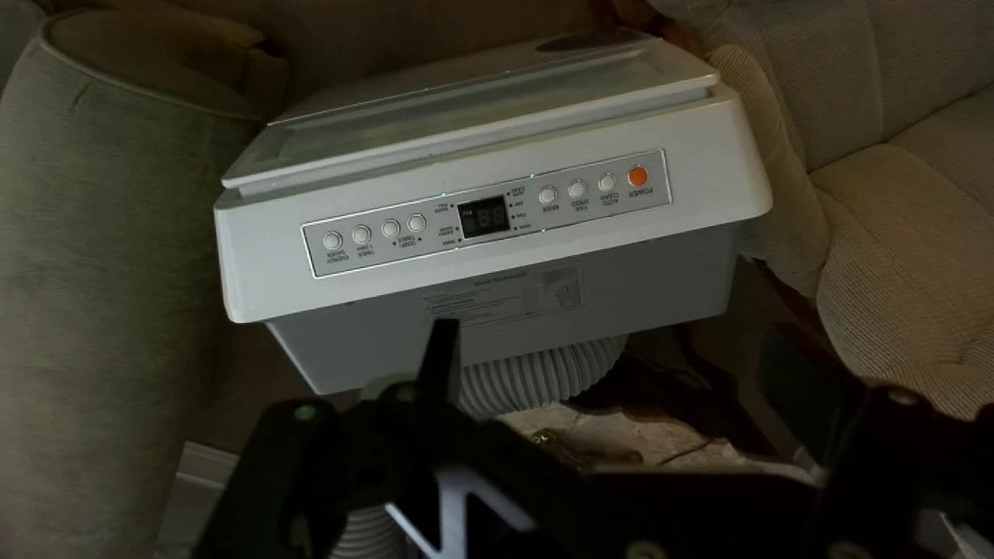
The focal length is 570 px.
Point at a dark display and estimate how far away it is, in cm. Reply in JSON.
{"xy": [484, 212], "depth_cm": 48.5}
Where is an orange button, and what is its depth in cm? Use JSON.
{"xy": [637, 175], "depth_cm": 47.9}
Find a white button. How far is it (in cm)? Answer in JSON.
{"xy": [415, 222], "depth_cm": 48.6}
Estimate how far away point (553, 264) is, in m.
0.516
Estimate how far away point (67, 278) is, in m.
0.616
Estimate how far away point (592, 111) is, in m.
0.480
